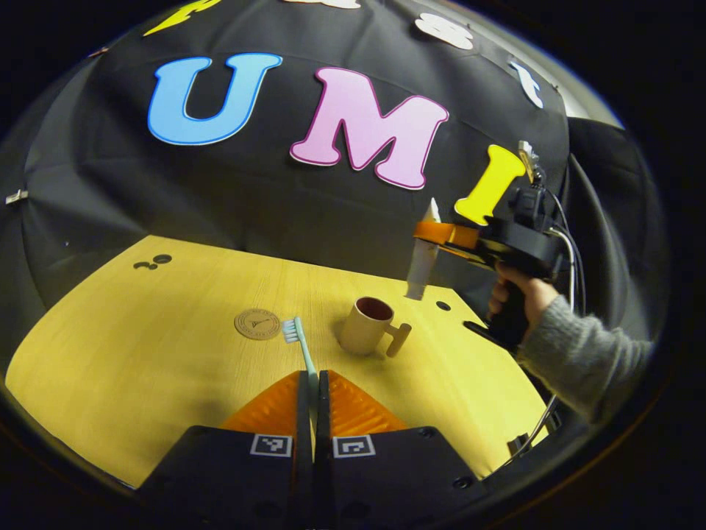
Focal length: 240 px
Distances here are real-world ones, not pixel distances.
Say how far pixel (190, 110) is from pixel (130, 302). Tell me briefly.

About 51.2 cm apart.

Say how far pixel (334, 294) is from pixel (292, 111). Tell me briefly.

About 52.8 cm apart.

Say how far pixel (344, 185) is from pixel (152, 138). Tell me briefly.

About 52.9 cm apart.

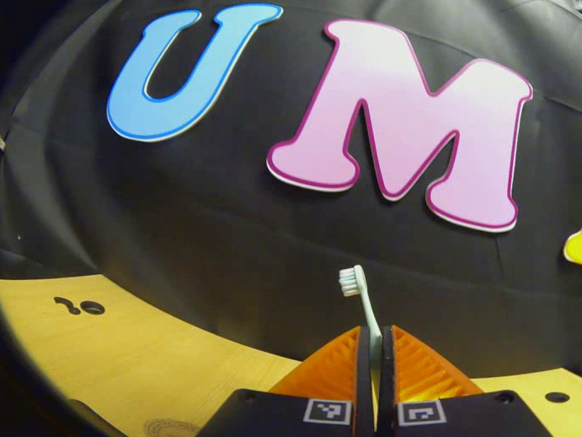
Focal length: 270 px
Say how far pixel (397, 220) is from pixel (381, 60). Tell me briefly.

About 26.7 cm apart.

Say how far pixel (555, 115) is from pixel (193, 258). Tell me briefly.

About 65.8 cm apart.

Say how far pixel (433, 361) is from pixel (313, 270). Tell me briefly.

About 27.2 cm apart.

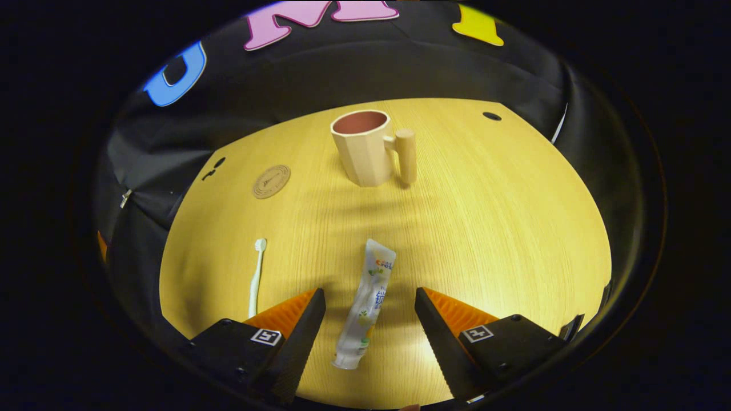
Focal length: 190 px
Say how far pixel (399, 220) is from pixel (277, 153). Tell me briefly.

About 35.4 cm apart.

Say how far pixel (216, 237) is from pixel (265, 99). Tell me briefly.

About 44.2 cm apart.

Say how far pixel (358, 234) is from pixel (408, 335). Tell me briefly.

About 16.0 cm apart.

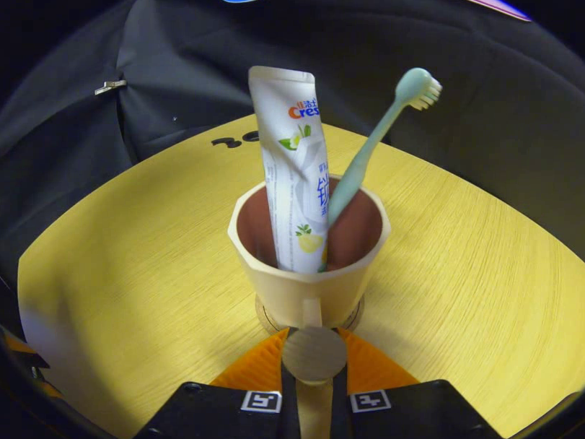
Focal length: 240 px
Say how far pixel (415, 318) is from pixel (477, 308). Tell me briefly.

About 7.3 cm apart.

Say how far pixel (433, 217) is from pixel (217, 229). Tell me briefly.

About 25.6 cm apart.

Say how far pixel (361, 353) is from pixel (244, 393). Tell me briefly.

About 6.0 cm apart.

